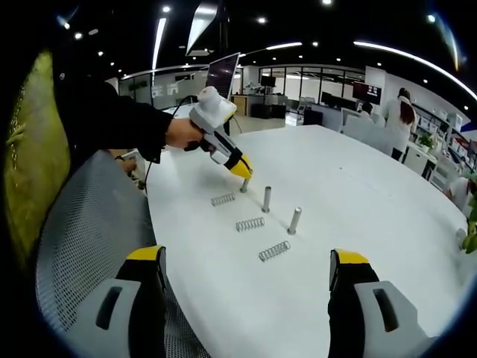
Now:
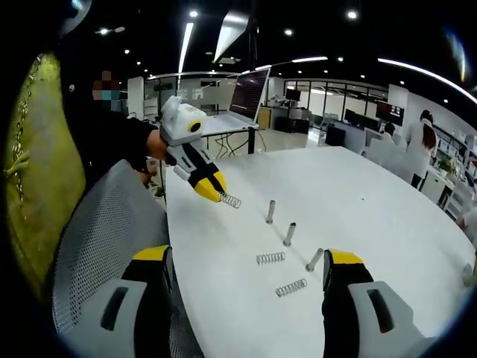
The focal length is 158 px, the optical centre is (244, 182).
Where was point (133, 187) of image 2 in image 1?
[115, 174]
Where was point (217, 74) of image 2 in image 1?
[191, 67]
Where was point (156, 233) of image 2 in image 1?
[138, 214]
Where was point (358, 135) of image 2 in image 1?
[335, 116]
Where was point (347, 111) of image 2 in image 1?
[324, 94]
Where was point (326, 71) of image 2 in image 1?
[301, 56]
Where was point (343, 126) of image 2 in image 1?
[320, 108]
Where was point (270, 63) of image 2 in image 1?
[244, 51]
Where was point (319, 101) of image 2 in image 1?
[295, 85]
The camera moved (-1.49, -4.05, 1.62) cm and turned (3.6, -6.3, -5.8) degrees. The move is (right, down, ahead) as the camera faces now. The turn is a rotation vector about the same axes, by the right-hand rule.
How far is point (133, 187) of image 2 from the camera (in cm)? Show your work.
Match in image 1: (115, 174)
Lens distortion: too large to triangulate
Estimated depth ≈ 27.9 cm
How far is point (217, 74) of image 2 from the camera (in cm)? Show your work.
Match in image 1: (191, 67)
Lens distortion: too large to triangulate
Estimated depth ≈ 481.3 cm
